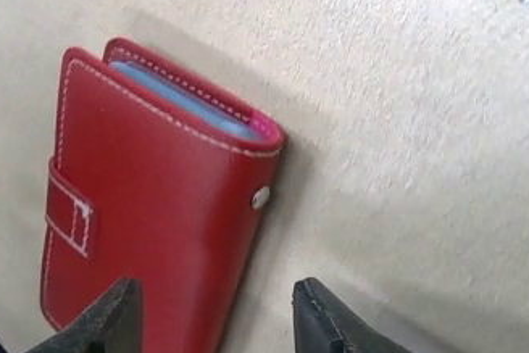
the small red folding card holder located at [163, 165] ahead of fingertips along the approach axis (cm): 3.8
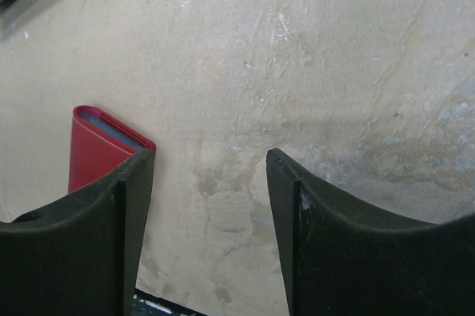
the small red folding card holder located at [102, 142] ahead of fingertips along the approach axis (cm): 5.1
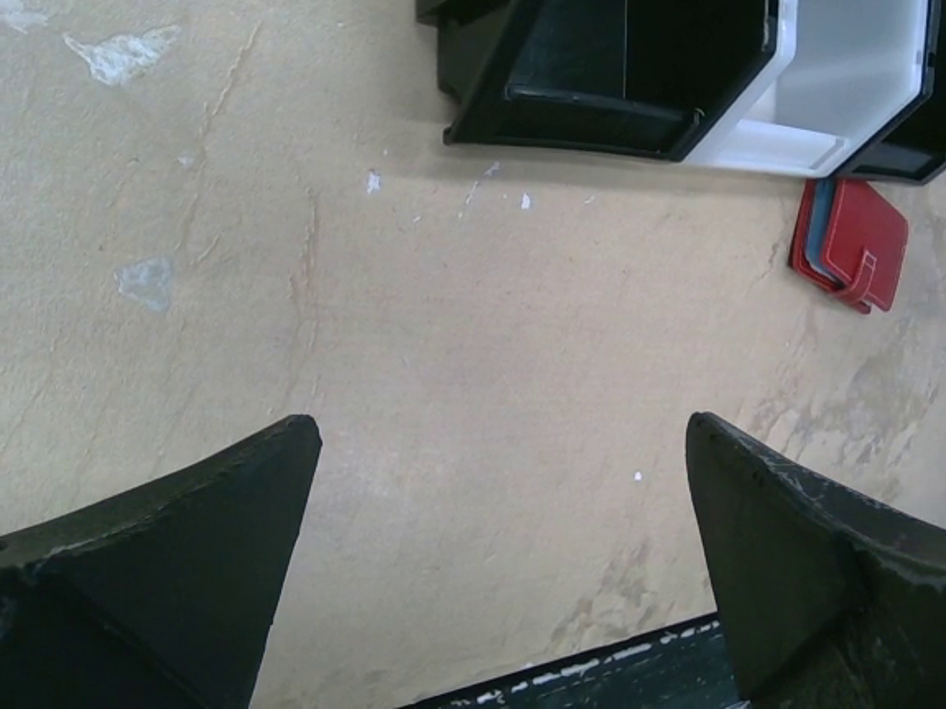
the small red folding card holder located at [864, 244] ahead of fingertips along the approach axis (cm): 23.1
